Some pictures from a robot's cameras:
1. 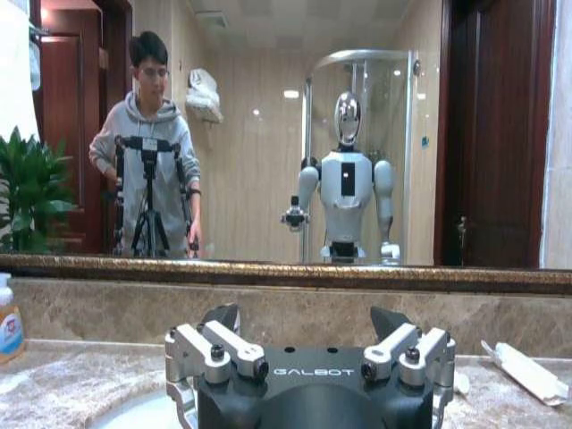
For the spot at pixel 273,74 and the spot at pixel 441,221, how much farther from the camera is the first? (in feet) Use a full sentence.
Relative to the spot at pixel 441,221, the spot at pixel 273,74 is further back by 4.1 ft.
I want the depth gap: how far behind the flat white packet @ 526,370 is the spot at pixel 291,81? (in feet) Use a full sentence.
Taking the flat white packet @ 526,370 as the reference, the spot at pixel 291,81 is farther away by 9.2 ft.
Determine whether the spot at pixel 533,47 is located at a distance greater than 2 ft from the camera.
yep
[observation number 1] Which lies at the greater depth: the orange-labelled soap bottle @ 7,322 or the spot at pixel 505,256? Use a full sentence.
Between the orange-labelled soap bottle @ 7,322 and the spot at pixel 505,256, the object deeper in the scene is the spot at pixel 505,256.
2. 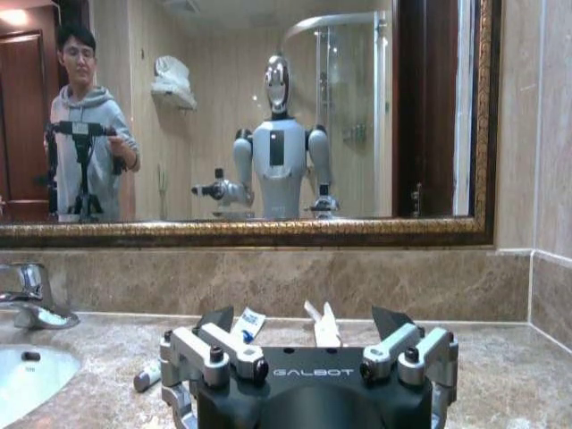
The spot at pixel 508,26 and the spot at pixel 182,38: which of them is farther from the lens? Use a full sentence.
Comparing how far the spot at pixel 508,26 and the spot at pixel 182,38 are from the camera, the farther is the spot at pixel 182,38.
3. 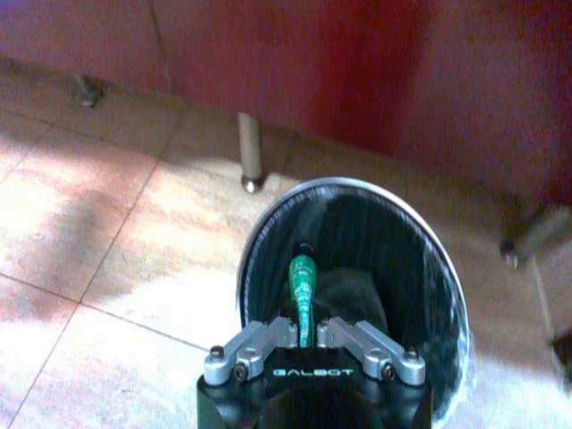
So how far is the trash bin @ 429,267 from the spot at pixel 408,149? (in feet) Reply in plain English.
Straight-line distance, the trash bin @ 429,267 to the spot at pixel 408,149: 0.6 ft.
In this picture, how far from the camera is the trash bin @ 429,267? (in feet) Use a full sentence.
The trash bin @ 429,267 lies at roughly 1.1 ft from the camera.
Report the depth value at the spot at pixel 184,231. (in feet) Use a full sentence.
From where the picture was taken, the spot at pixel 184,231 is about 2.1 ft away.
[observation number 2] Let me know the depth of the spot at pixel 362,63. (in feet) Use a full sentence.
As far as I can tell, the spot at pixel 362,63 is 7.5 ft from the camera.
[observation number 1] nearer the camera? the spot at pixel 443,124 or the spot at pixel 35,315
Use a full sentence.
The spot at pixel 443,124 and the spot at pixel 35,315 differ in depth, and the closer of them is the spot at pixel 35,315.
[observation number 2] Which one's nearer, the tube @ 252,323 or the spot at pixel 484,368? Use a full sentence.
When the tube @ 252,323 and the spot at pixel 484,368 are compared by distance to the camera, the closer is the spot at pixel 484,368.
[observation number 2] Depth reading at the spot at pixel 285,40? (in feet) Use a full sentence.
The range from the camera to the spot at pixel 285,40 is 8.0 ft.
